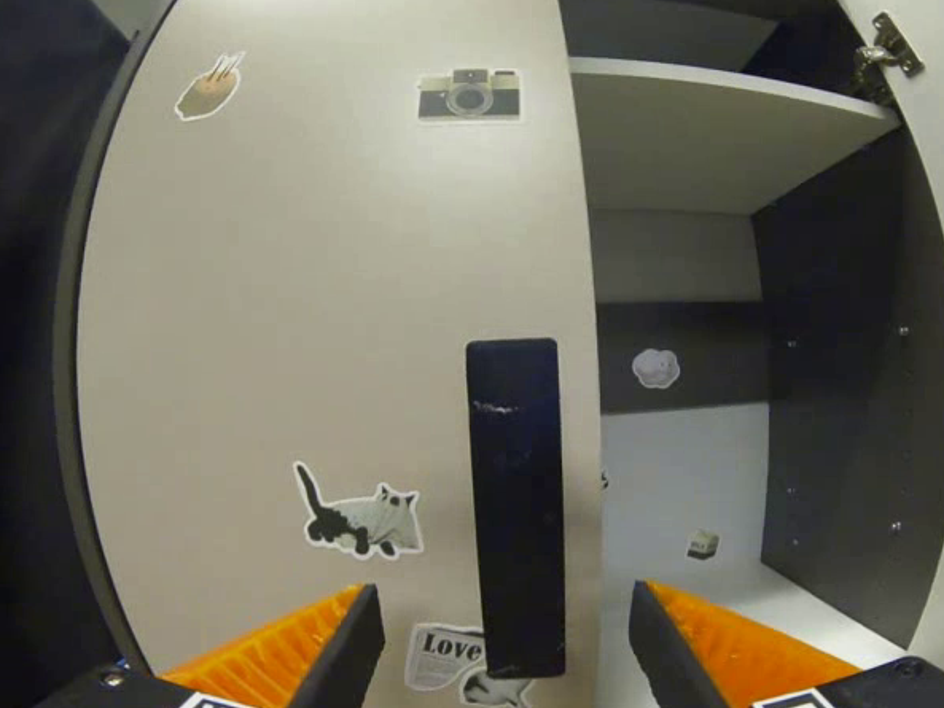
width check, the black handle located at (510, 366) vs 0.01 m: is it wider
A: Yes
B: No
A
